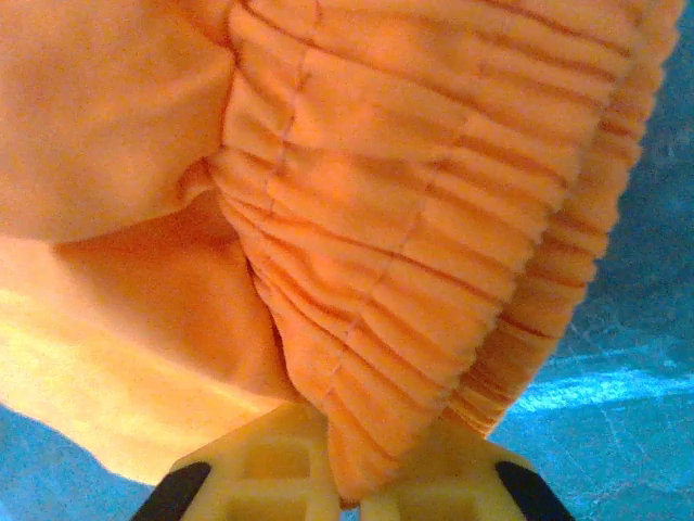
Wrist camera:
Operator: From the camera, how far is the surface at x=388, y=351?
Robot: 6.1 centimeters
Operator: How much is the distance from the surface at x=655, y=168 to the surface at x=624, y=237?
Robot: 1.4 centimeters
Operator: Estimate the camera's range to the surface at x=655, y=168.
Robot: 7.9 centimeters
Operator: The surface at x=338, y=240 from the surface at x=451, y=327, distance?
Robot: 2.1 centimeters
Operator: Please tell me the depth of the surface at x=325, y=194 as seen from the camera.
Robot: 6.5 centimeters
Operator: What's the depth of the surface at x=54, y=293 in this frame?
Robot: 7.8 centimeters
